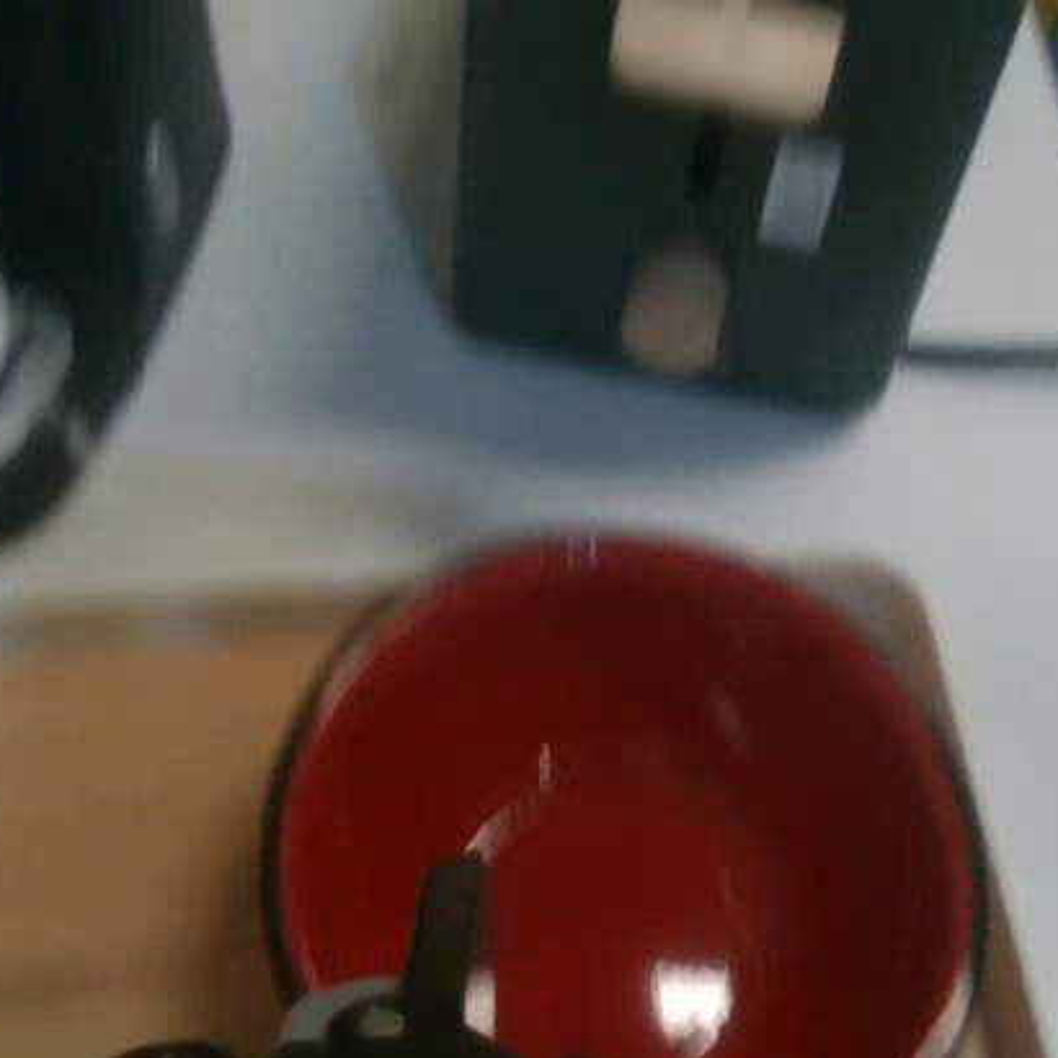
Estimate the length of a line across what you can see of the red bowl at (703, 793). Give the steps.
Physical size ≈ 15.3 cm
Edges: (316, 702), (977, 939)
Size in pixels = √((977 - 316)² + (939 - 702)²) = 702 px
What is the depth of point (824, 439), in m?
0.469
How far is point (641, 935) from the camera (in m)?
0.377
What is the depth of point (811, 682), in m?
0.370
